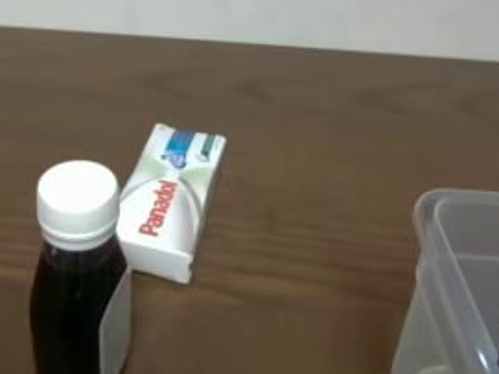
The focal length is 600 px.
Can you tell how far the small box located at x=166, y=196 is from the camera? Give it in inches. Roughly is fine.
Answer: Around 14 in.
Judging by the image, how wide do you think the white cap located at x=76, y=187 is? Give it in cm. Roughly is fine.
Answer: Around 3 cm.
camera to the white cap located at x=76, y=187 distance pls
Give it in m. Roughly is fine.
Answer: Around 0.22 m.
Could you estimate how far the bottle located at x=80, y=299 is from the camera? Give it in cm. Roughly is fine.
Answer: Around 22 cm.
